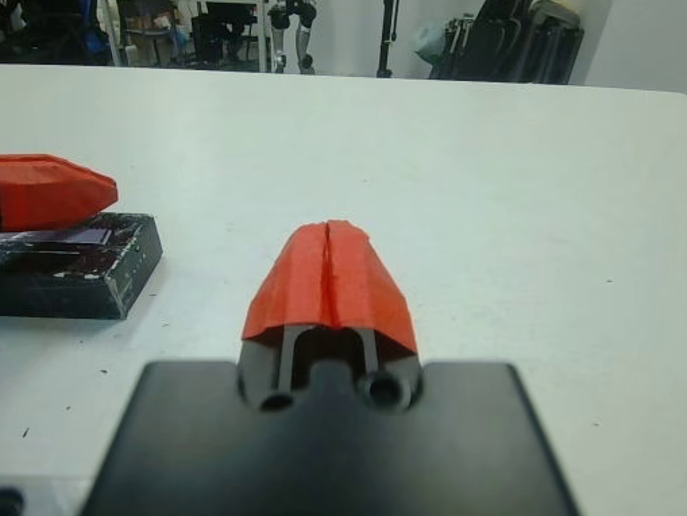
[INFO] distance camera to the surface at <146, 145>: 351 mm
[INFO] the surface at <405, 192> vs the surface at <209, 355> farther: The surface at <405, 192>
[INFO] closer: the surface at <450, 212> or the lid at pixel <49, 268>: The lid at pixel <49, 268>
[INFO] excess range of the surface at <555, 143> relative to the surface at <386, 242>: 170 mm
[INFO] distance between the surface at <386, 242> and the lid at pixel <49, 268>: 172 mm
